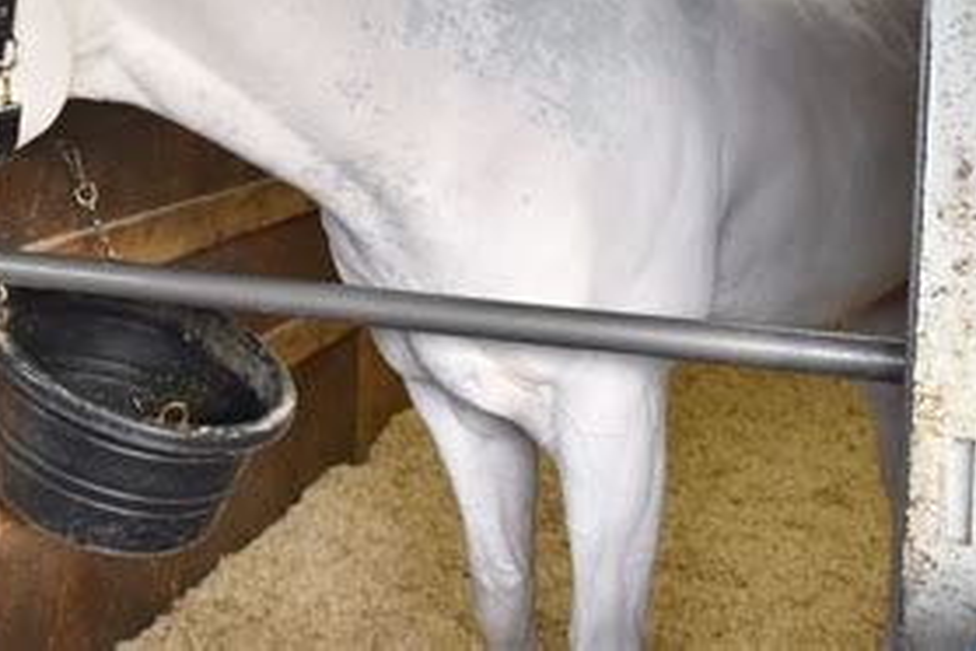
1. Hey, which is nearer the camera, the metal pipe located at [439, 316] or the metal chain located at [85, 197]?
The metal pipe
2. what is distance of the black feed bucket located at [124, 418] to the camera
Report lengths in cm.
About 279 cm
